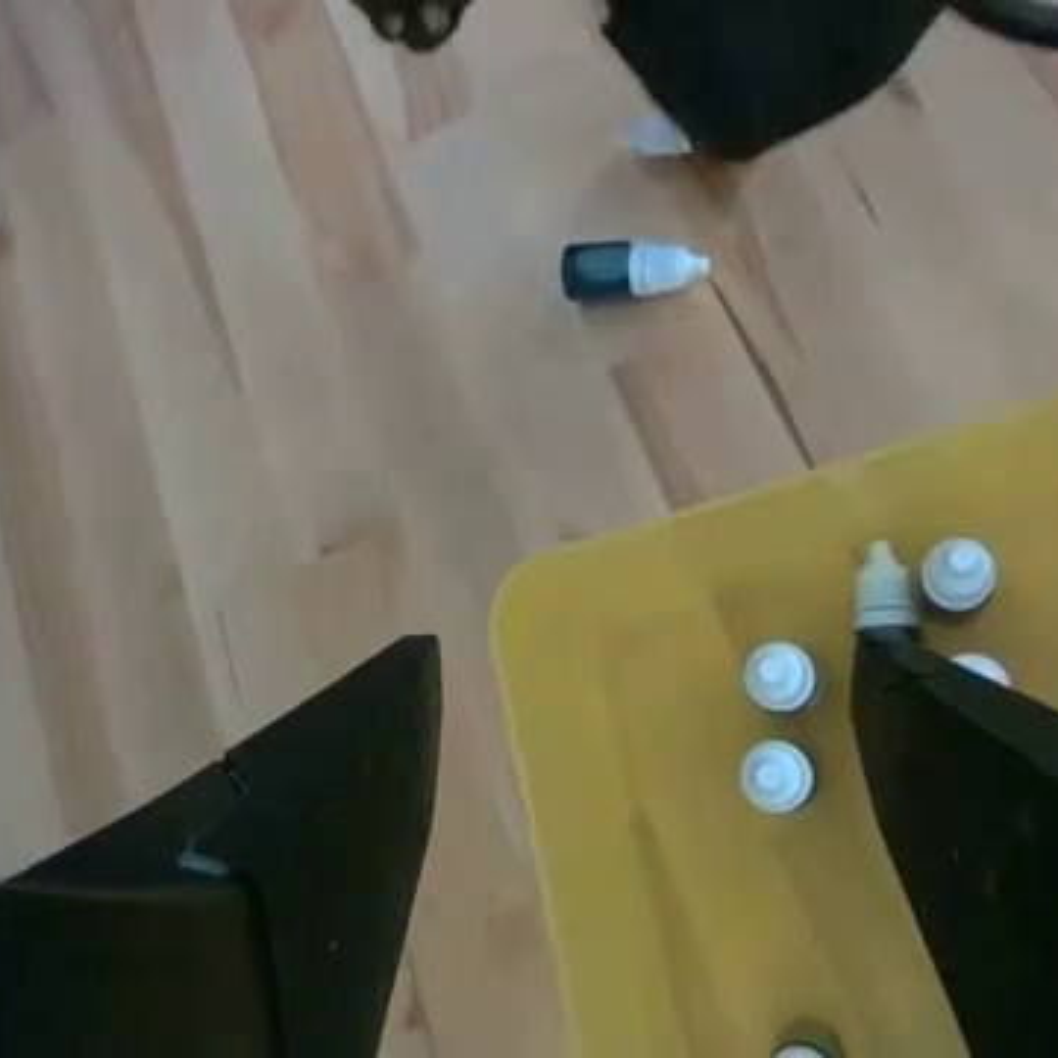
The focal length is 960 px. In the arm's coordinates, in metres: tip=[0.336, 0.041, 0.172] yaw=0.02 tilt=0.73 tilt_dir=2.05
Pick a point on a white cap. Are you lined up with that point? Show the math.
White cap: at (774, 774)
Where the gripper would land if it went straight down: (848, 752)
Gap right in the image ~ -0.013 m
Gap up in the image ~ -0.007 m
Image right, in the arm's axes = (cos(yaw), sin(yaw)) = (cos(0.02), sin(0.02)) = (1.000, 0.020)
Image up, in the arm's axes = (-sin(yaw), cos(yaw)) = (-0.020, 1.000)
Move = gap right * image right + gap up * image up = -0.013 * (1.000, 0.020) + (-0.007) * (-0.020, 1.000) = (-0.013, -0.007) m
New position = tip + move = (0.336, 0.041) + (-0.013, -0.007) = (0.323, 0.034) m
Length of the move = sqrt((-0.013)**2 + (-0.007)**2) = 0.015 m
Lined up (within 0.02 m)? 0.015 < 0.02, so yes
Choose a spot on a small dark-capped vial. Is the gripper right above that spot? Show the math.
Small dark-capped vial: at (612, 268)
Where the gripper would land if it went straight down: (848, 752)
Gap right in the image ~ -0.061 m
Gap up in the image ~ 0.154 m
Image right, in the arm's axes = (cos(yaw), sin(yaw)) = (cos(0.02), sin(0.02)) = (1.000, 0.020)
Image up, in the arm's axes = (-sin(yaw), cos(yaw)) = (-0.020, 1.000)
Move = gap right * image right + gap up * image up = -0.061 * (1.000, 0.020) + 0.154 * (-0.020, 1.000) = (-0.064, 0.153) m
New position = tip + move = (0.336, 0.041) + (-0.064, 0.153) = (0.272, 0.194) m
Length of the move = sqrt((-0.064)**2 + 0.153**2) = 0.166 m
Lined up (within 0.02 m)? 0.166 >= 0.02, so no
